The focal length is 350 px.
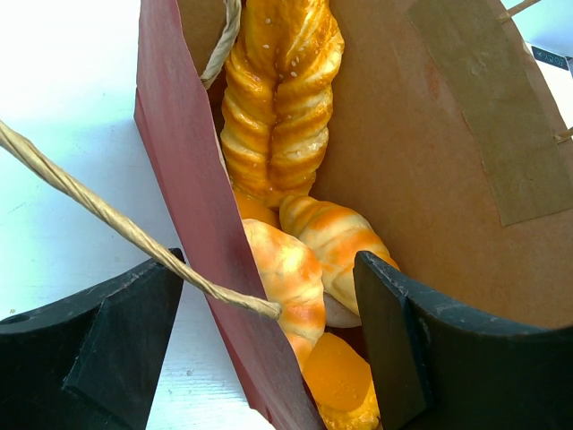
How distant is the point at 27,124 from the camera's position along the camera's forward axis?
33.2 centimetres

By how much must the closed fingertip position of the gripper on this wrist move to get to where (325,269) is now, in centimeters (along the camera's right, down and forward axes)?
(3.9, 2.0, 10.6)

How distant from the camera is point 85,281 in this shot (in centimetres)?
31.4

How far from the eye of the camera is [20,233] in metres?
0.305

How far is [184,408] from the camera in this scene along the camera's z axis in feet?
1.031

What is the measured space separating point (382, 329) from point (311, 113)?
0.208 meters

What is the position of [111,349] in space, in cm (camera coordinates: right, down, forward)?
(-4.2, 3.3, 8.8)

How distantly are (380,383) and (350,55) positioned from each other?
23.3cm

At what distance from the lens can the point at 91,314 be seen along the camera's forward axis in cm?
8.0

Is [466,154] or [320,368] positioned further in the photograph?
[320,368]

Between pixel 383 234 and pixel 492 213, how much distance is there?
0.092m

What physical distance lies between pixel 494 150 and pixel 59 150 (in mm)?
364

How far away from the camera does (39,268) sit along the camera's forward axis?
0.997ft

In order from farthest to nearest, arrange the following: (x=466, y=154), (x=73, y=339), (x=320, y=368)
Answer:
1. (x=320, y=368)
2. (x=466, y=154)
3. (x=73, y=339)

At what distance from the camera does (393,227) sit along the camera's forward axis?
28.0cm

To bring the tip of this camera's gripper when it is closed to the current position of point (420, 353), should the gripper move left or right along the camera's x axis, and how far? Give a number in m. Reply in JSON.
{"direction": "right", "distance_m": 0.037}

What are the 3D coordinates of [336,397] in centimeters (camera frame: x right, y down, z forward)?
(3.8, 12.0, 23.4)

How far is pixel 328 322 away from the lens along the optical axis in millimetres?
290

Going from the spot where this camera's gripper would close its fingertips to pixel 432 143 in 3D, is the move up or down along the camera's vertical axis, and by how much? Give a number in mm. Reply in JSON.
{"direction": "up", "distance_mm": 67}

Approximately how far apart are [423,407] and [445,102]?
0.660 feet

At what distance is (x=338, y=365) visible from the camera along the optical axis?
25.4 cm

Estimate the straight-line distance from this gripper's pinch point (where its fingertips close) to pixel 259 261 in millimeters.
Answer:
73

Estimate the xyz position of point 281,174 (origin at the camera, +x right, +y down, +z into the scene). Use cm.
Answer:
(0.2, -4.0, 32.3)

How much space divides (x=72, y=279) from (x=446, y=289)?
0.309 meters

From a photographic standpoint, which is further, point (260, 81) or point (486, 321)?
point (260, 81)

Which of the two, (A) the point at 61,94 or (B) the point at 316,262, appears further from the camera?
(A) the point at 61,94

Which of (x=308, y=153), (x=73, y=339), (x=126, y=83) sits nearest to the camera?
(x=73, y=339)
